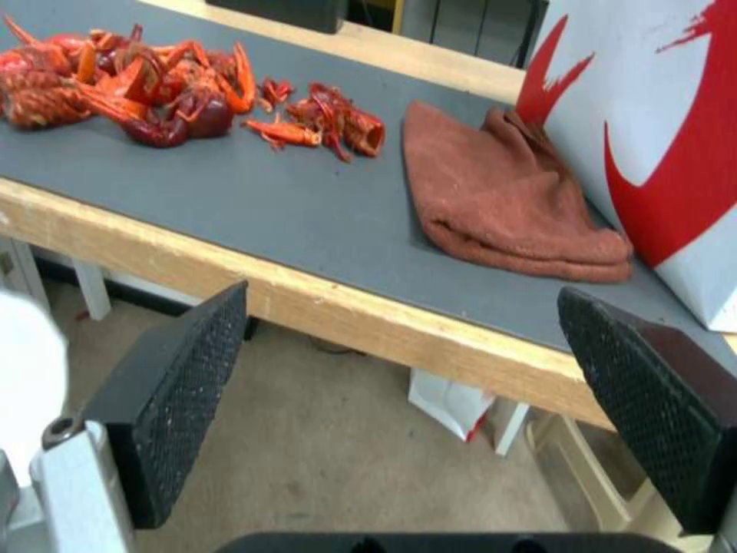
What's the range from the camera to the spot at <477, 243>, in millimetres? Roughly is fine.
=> 240
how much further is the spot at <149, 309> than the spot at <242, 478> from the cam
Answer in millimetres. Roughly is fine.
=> 264
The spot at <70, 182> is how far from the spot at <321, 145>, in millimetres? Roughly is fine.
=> 177
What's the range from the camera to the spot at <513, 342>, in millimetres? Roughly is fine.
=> 200
